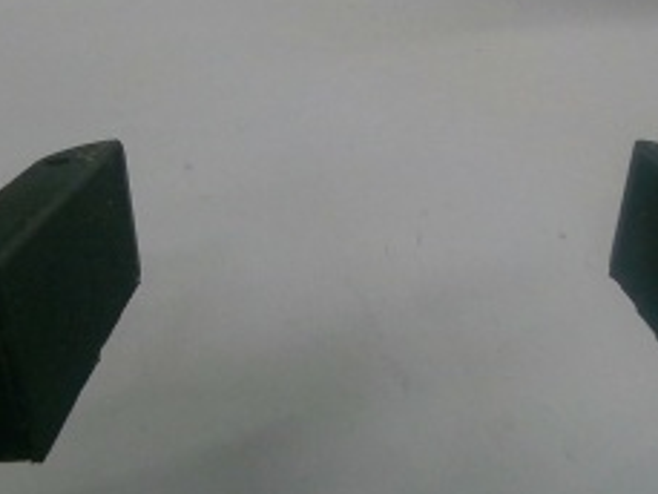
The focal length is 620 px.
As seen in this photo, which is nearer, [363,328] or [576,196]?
[363,328]

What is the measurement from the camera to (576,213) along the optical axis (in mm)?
176

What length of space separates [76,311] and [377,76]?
5.50 inches

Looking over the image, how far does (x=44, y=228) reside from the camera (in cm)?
7.6

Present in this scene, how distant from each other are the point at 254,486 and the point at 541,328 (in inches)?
3.02

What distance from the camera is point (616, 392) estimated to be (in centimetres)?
14.3

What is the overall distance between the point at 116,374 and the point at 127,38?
0.368 ft

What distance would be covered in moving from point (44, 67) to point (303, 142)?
0.255 ft

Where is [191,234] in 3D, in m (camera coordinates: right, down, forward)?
(-0.033, -0.003, 0.151)

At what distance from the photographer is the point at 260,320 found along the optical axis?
14.0cm

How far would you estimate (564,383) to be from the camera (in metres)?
0.14

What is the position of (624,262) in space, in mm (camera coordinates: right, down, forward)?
(48, 3, 100)

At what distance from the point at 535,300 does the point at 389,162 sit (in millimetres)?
55

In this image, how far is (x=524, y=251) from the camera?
0.540 feet

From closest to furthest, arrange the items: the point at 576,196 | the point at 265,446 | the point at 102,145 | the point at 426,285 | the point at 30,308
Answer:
the point at 30,308, the point at 102,145, the point at 265,446, the point at 426,285, the point at 576,196

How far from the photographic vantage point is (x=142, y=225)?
15.0 cm

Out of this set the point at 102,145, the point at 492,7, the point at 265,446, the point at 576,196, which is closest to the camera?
the point at 102,145

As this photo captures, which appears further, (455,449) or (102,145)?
(455,449)

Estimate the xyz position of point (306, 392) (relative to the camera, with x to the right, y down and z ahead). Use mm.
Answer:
(-5, 30, 132)

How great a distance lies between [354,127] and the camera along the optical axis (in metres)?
0.18

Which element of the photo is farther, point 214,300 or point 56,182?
point 214,300

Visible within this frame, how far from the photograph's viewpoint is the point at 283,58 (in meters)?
0.20

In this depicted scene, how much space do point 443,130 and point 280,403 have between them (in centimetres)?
10.0
